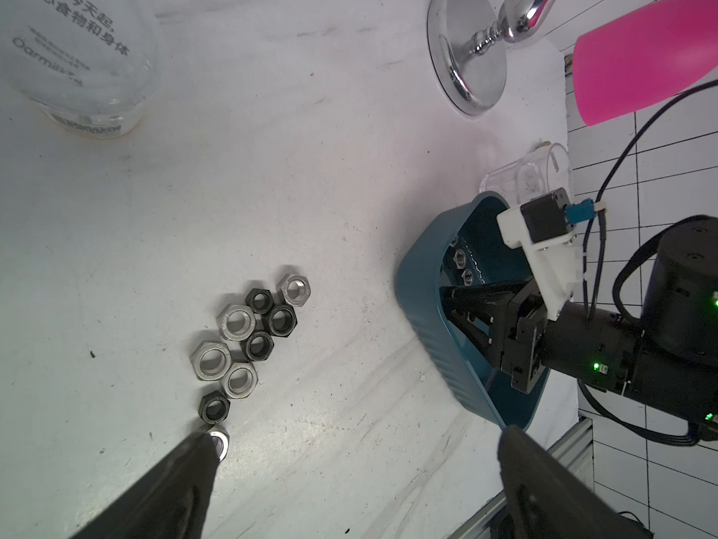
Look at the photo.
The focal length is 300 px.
Operator: How far is it from the surface at (346,228) over to the surface at (72,422)?
A: 0.104 meters B: 0.226 meters
Robot: B
Operator: What depth does the camera see the surface at (63,156) at?
A: 0.362 meters B: 0.165 meters
Robot: B
Operator: The surface at (346,228) vs the surface at (527,446): is the first one farther from the camera?
A: No B: Yes
Robot: B
